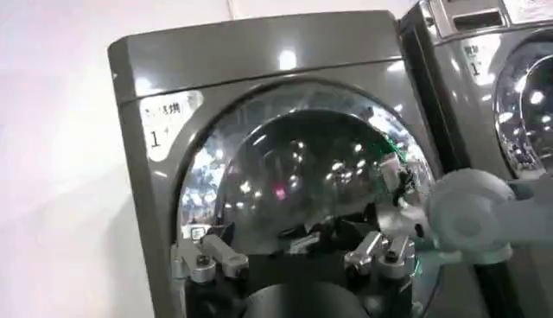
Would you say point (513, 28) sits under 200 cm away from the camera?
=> Yes.
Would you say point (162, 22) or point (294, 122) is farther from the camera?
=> Point (162, 22).
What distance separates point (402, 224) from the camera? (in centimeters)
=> 36.9 cm.
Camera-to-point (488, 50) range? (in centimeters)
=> 73.7 cm.
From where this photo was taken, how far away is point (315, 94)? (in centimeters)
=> 59.8 cm.
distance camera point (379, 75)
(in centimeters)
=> 65.4 cm.
